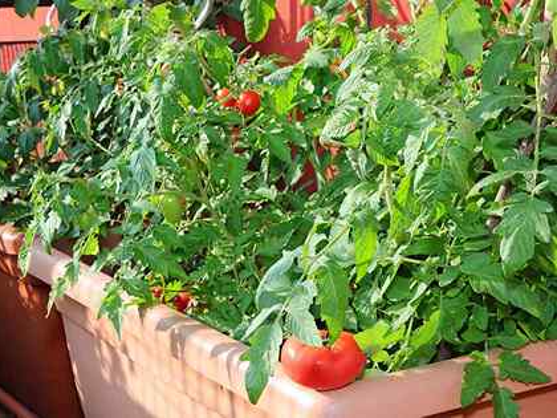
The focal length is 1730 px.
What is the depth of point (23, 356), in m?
2.562
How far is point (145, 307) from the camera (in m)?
2.055
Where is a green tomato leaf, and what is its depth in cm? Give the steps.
Position in the image: (261, 358)
Endpoints: (251, 402), (273, 323)
Size in the image = sqrt((273 - 251)^2 + (402 - 323)^2) = 82 px
Physical size: about 8.2 cm
Depth = focal length * physical size / size in the image = 1730 * 8.2 / 82 = 173.0 cm
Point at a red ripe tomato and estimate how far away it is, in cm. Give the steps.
Position in the image: (324, 362)
Endpoints: (281, 364), (365, 361)
Size in the image = sqrt((365 - 281)^2 + (364 - 361)^2) = 84 px
Physical size: about 8.4 cm
Depth = focal length * physical size / size in the image = 1730 * 8.4 / 84 = 173.0 cm
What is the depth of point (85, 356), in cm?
228.0
